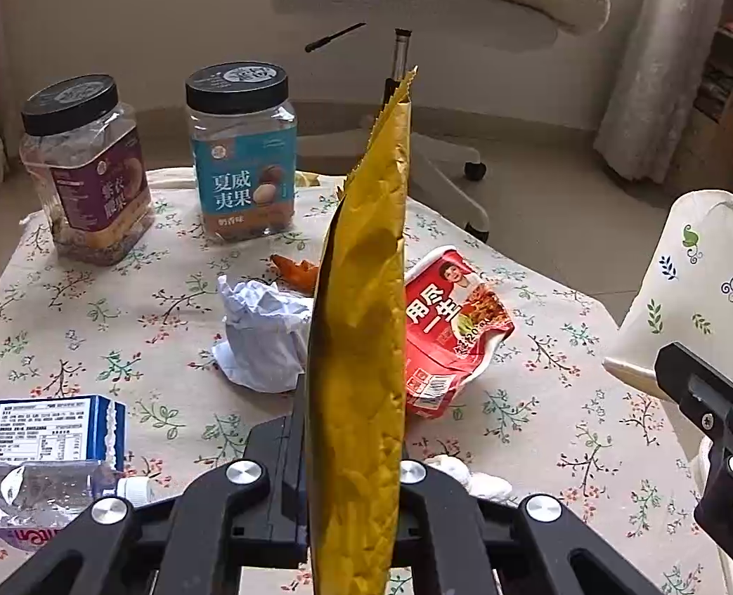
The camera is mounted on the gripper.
quick q: the crushed plastic bottle at (11, 499) under 0.32 m from the cam?
[A] No
[B] Yes

[B] Yes

Out of the red noodle packet at (450, 331) and the yellow snack wrapper at (360, 352), which is closer in?
[A] the yellow snack wrapper
[B] the red noodle packet

[A] the yellow snack wrapper

Does the blue-and-white box at (57, 429) appear closer to the camera than the spot at (553, 136) in this picture?
[A] Yes
[B] No

[A] Yes

